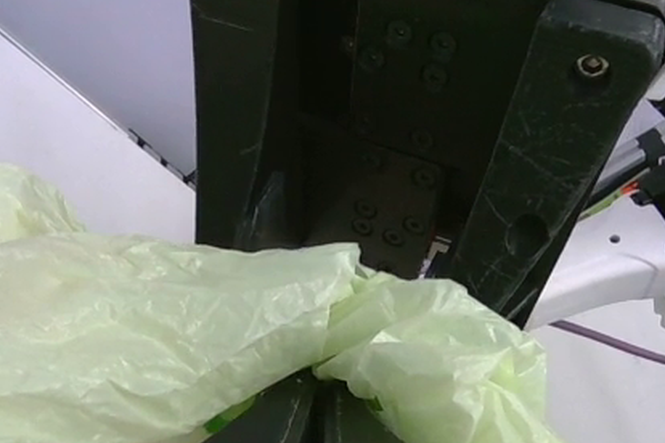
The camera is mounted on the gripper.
<question>What's the distance to the plastic bag located at x=2, y=331 from the camera position? No need to be exact. Say it as you would aloud.</question>
<answer>Twelve centimetres</answer>
<question>In this wrist-cam shot, is the plastic bag located at x=2, y=331 on the left or the right side of the fingers?</question>
<answer>Left</answer>
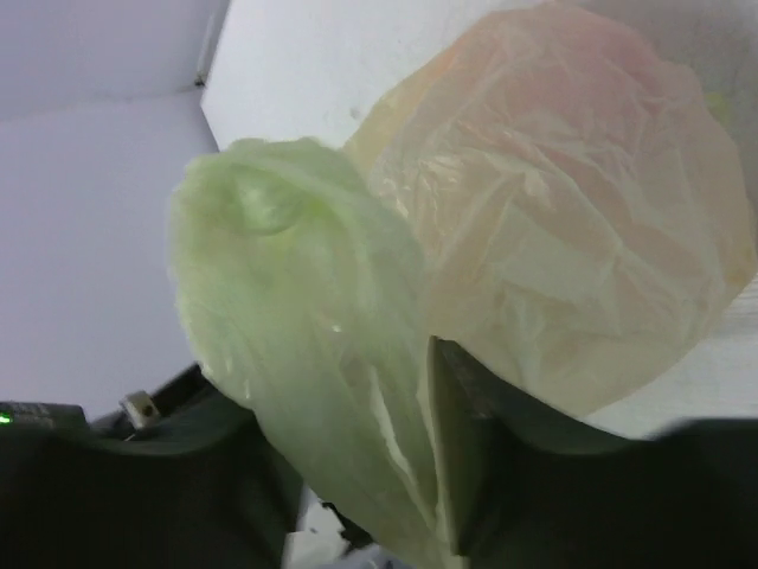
<question>What's the distance to the plastic bag located at x=296, y=272 from the camera position? No need to be exact. Say it as you would aloud.</question>
<answer>Ten centimetres</answer>
<question>In this wrist-cam shot, is the plastic bag located at x=296, y=272 on the left or the right side of the fingers?</question>
<answer>Left</answer>
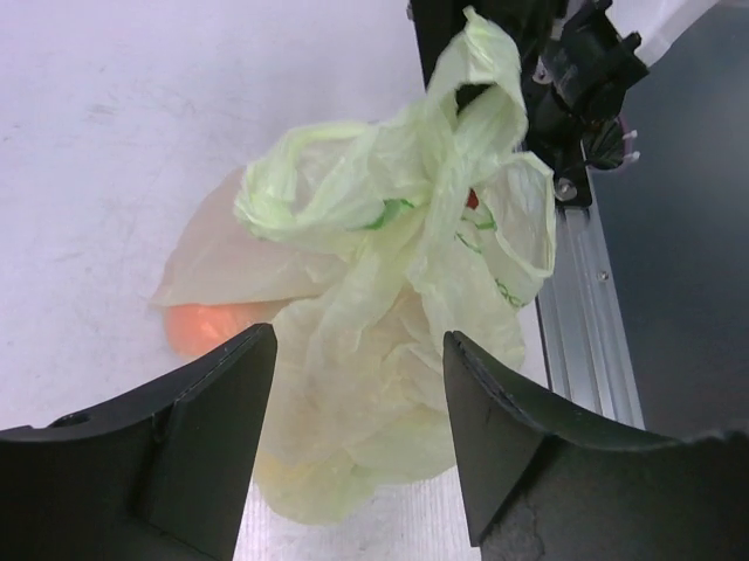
<question>What's the distance to the plastic bag located at x=365, y=320 from the camera position? No need to be exact. Say it as you would aloud.</question>
<answer>Twenty-five centimetres</answer>
